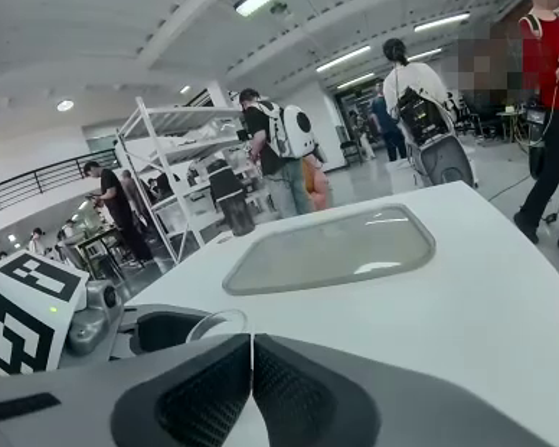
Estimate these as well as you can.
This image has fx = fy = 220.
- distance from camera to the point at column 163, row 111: 191 centimeters
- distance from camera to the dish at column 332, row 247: 42 centimeters
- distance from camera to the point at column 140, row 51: 201 centimeters
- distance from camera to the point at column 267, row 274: 40 centimeters
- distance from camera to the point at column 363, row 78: 521 centimeters
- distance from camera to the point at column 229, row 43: 284 centimeters
